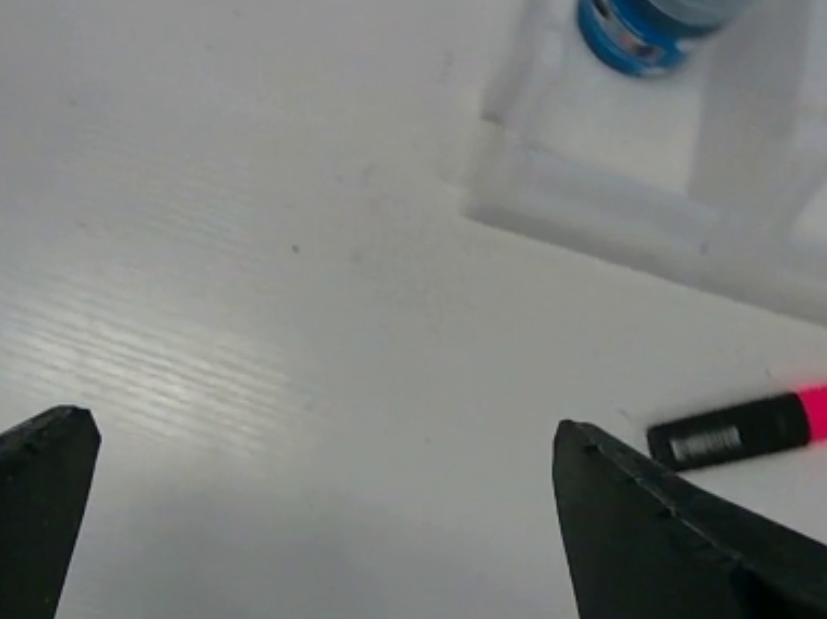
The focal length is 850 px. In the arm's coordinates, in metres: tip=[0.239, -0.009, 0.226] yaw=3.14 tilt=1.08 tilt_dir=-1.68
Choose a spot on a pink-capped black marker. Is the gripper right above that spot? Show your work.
Pink-capped black marker: pixel (782, 423)
Spot straight below the gripper: (241, 473)
Offset right in the picture ≈ 0.243 m
Offset up in the picture ≈ 0.024 m
Picture right, in the arm's axes = (cos(yaw), sin(yaw)) = (cos(3.14), sin(3.14)) = (-1.000, 0.002)
Picture up, in the arm's axes = (-sin(yaw), cos(yaw)) = (-0.002, -1.000)
Move = offset right × picture right + offset up × picture up = 0.243 × (-1.000, 0.002) + 0.024 × (-0.002, -1.000) = (-0.243, -0.024) m
Target = tip + move = (0.239, -0.009) + (-0.243, -0.024) = (-0.004, -0.033) m
Length of the move = √((-0.243)² + (-0.024)²) = 0.244 m
Lined up (within 0.02 m)? 0.244 ≥ 0.02, so no
